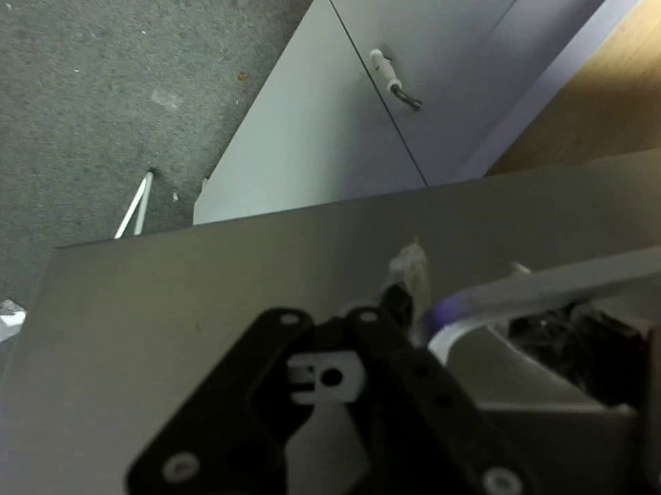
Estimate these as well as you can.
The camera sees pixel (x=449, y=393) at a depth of 9 centimeters.
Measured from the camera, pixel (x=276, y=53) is 122 centimeters away.
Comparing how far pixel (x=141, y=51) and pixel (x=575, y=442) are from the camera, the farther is pixel (x=141, y=51).
